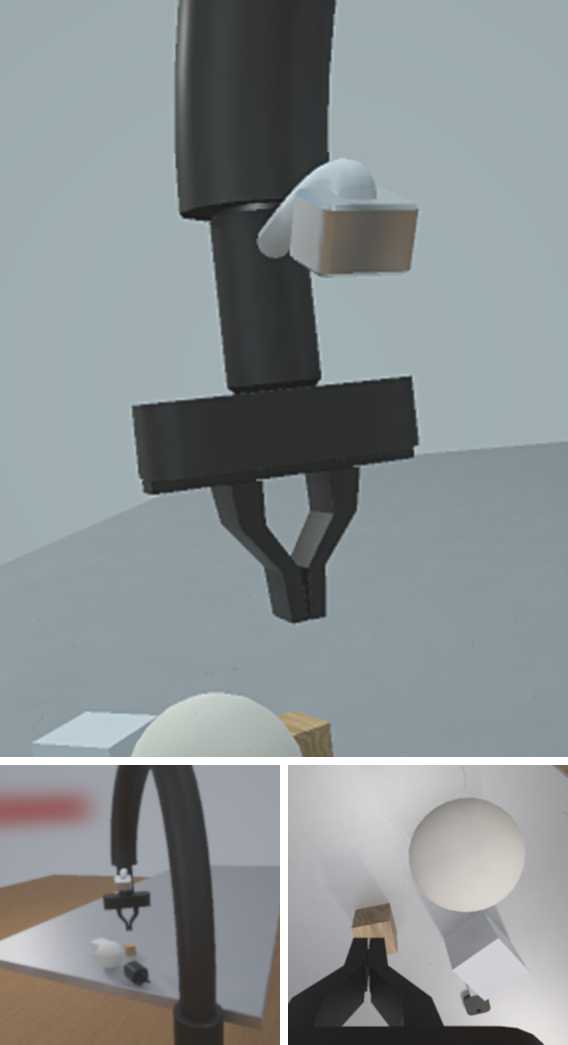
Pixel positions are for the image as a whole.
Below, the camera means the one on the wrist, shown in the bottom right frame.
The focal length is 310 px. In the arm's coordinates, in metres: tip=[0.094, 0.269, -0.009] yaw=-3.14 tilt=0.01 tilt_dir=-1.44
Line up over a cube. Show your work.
Cube: pixel (376, 925)
Spot straight below the gripper: (375, 890)
Error right in the image ≈ 0.001 m
Error up in the image ≈ -0.014 m
Image right, in the arm's axes = (cos(yaw), sin(yaw)) = (cos(-3.14), sin(-3.14)) = (-1.000, -0.002)
Image up, in the arm's axes = (-sin(yaw), cos(yaw)) = (0.002, -1.000)
Move = error right × image right + error up × image up = 0.001 × (-1.000, -0.002) + (-0.014) × (0.002, -1.000) = (-0.001, 0.014) m
Target = tip + move = (0.094, 0.269) + (-0.001, 0.014) = (0.093, 0.283) m
Length of the move = √((-0.001)² + 0.014²) = 0.014 m
Lined up before the move (within 0.02 m)? 0.014 < 0.02, so yes
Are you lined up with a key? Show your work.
Key: pixel (476, 1003)
Spot straight below the gripper: (375, 890)
Error right in the image ≈ 0.087 m
Error up in the image ≈ -0.107 m
Image right, in the arm's axes = (cos(yaw), sin(yaw)) = (cos(-3.14), sin(-3.14)) = (-1.000, -0.002)
Image up, in the arm's axes = (-sin(yaw), cos(yaw)) = (0.002, -1.000)
Move = error right × image right + error up × image up = 0.087 × (-1.000, -0.002) + (-0.107) × (0.002, -1.000) = (-0.087, 0.107) m
Target = tip + move = (0.094, 0.269) + (-0.087, 0.107) = (0.007, 0.376) m
Length of the move = √((-0.087)² + 0.107²) = 0.138 m
Lined up (within 0.02 m)? 0.138 ≥ 0.02, so no
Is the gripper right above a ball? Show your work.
Ball: pixel (467, 854)
Spot straight below the gripper: (375, 890)
Error right in the image ≈ 0.048 m
Error up in the image ≈ 0.049 m
Image right, in the arm's axes = (cos(yaw), sin(yaw)) = (cos(-3.14), sin(-3.14)) = (-1.000, -0.002)
Image up, in the arm's axes = (-sin(yaw), cos(yaw)) = (0.002, -1.000)
Move = error right × image right + error up × image up = 0.048 × (-1.000, -0.002) + 0.049 × (0.002, -1.000) = (-0.048, -0.049) m
Target = tip + move = (0.094, 0.269) + (-0.048, -0.049) = (0.046, 0.220) m
Length of the move = √((-0.048)² + (-0.049)²) = 0.069 m
Lined up (within 0.02 m)? 0.069 ≥ 0.02, so no
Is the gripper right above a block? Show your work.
Block: pixel (484, 957)
Spot straight below the gripper: (375, 890)
Error right in the image ≈ 0.074 m
Error up in the image ≈ -0.032 m
Image right, in the arm's axes = (cos(yaw), sin(yaw)) = (cos(-3.14), sin(-3.14)) = (-1.000, -0.002)
Image up, in the arm's axes = (-sin(yaw), cos(yaw)) = (0.002, -1.000)
Move = error right × image right + error up × image up = 0.074 × (-1.000, -0.002) + (-0.032) × (0.002, -1.000) = (-0.074, 0.032) m
Target = tip + move = (0.094, 0.269) + (-0.074, 0.032) = (0.020, 0.301) m
Length of the move = √((-0.074)² + 0.032²) = 0.081 m
Lined up (within 0.02 m)? 0.081 ≥ 0.02, so no
